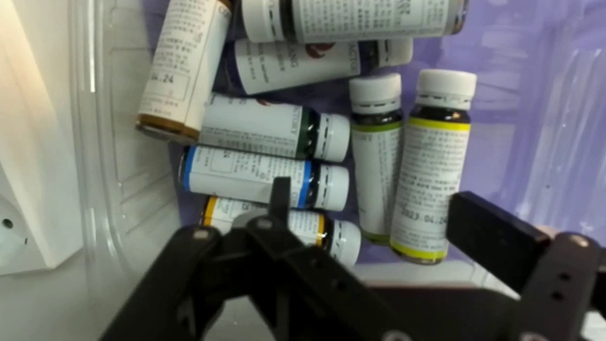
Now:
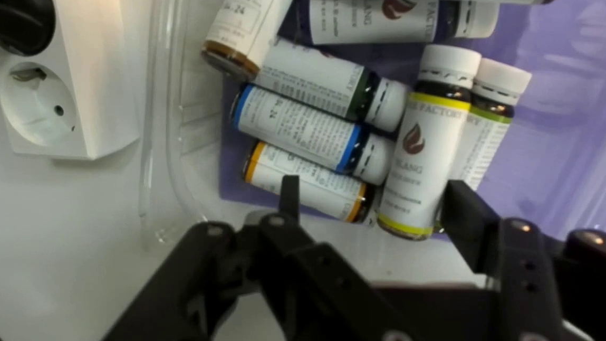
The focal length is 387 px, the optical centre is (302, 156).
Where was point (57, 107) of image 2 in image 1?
[4, 220]
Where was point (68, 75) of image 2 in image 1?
[8, 187]
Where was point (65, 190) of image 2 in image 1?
[31, 298]
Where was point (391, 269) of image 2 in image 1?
hidden
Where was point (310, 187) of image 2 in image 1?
hidden
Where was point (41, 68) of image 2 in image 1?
out of view
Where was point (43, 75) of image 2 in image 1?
out of view
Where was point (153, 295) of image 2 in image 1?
on the gripper
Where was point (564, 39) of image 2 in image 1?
[483, 54]
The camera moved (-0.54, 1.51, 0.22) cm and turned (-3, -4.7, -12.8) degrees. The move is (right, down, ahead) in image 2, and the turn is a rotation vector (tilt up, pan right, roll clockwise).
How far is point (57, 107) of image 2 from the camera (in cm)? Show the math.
Match in image 1: (4, 220)
Lens distortion: small
Corrected for the turn = (4, 220) rotated by (3, 4.7, 12.8) degrees = (48, 136)
Parallax in y = 136 - 107 = 29 px
Pixels from centre = 136 - 156 = -20 px
Depth = (focal length × move down - pixels from centre × move ahead) / parallax = (387 × 1.51 - (-20) × 0.22) / 29 = (584.37 - (-4.4)) / 29 = 588.77 / 29 = 20.3 cm
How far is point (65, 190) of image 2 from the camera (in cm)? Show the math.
Match in image 1: (31, 298)
Lens distortion: small
Corrected for the turn = (31, 298) rotated by (3, 4.7, 12.8) degrees = (58, 213)
Parallax in y = 213 - 190 = 23 px
Pixels from centre = 213 - 156 = 57 px
Depth = (focal length × move down - pixels from centre × move ahead) / parallax = (387 × 1.51 - 57 × 0.22) / 23 = (584.37 - 12.54) / 23 = 571.83 / 23 = 24.9 cm
